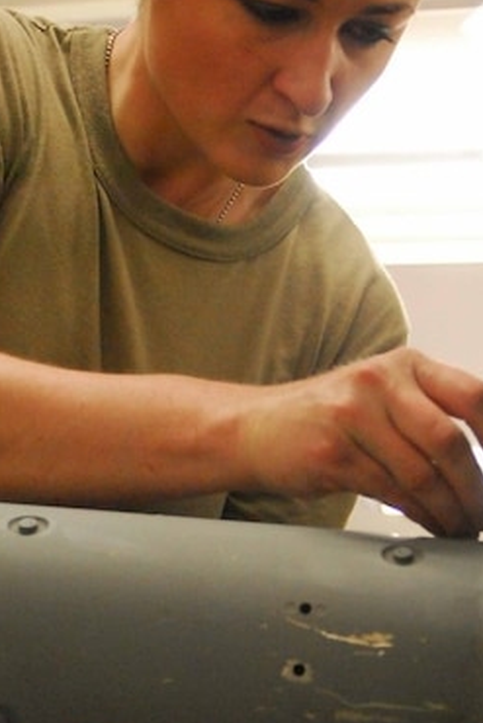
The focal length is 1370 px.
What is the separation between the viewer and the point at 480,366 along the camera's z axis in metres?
3.19

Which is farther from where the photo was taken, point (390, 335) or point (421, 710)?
point (390, 335)

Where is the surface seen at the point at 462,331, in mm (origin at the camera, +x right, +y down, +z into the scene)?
(490, -66, 3050)

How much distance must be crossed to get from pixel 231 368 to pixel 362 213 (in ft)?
5.51

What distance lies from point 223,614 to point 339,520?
0.55m

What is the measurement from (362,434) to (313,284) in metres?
0.51

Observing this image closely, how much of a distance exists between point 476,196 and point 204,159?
1616 millimetres

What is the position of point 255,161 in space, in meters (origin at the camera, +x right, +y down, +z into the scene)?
(0.01, -0.13, 0.92)

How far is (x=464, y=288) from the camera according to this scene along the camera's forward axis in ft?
9.52

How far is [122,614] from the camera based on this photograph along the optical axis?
1.56 ft

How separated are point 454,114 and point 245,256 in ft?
4.57

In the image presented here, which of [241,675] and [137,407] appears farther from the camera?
[137,407]

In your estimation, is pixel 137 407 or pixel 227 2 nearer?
pixel 137 407

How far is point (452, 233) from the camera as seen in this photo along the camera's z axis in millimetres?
2674

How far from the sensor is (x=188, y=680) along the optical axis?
47 centimetres

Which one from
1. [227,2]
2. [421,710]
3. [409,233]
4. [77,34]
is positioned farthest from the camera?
[409,233]

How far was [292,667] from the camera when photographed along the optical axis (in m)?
0.46

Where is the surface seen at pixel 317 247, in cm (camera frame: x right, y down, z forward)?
(6, -9, 108)

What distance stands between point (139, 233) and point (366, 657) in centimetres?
56

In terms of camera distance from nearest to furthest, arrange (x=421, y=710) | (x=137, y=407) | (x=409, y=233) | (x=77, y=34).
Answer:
(x=421, y=710) → (x=137, y=407) → (x=77, y=34) → (x=409, y=233)

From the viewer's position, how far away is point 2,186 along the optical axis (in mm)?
909

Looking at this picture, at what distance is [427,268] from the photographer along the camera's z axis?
2.87 m

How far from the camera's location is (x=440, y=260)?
2786 mm
